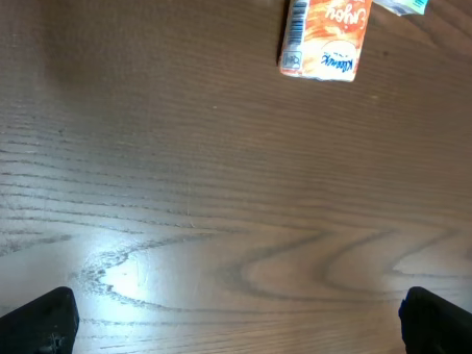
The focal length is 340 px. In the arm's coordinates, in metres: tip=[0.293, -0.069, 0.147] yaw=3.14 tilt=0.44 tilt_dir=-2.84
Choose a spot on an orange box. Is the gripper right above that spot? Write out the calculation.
Orange box: at (326, 36)
Where the gripper would land: (139, 166)
Offset right in the image ≈ 0.123 m
Offset up in the image ≈ 0.086 m
Image right, in the arm's axes = (cos(yaw), sin(yaw)) = (cos(3.14), sin(3.14)) = (-1.000, 0.002)
Image up, in the arm's axes = (-sin(yaw), cos(yaw)) = (-0.002, -1.000)
Move = offset right · image right + offset up · image up = 0.123 · (-1.000, 0.002) + 0.086 · (-0.002, -1.000) = (-0.123, -0.086) m
New position = tip + move = (0.293, -0.069) + (-0.123, -0.086) = (0.170, -0.155) m
Distance to move = √((-0.123)² + (-0.086)²) = 0.150 m
Lined up (within 0.02 m)? 0.150 ≥ 0.02, so no
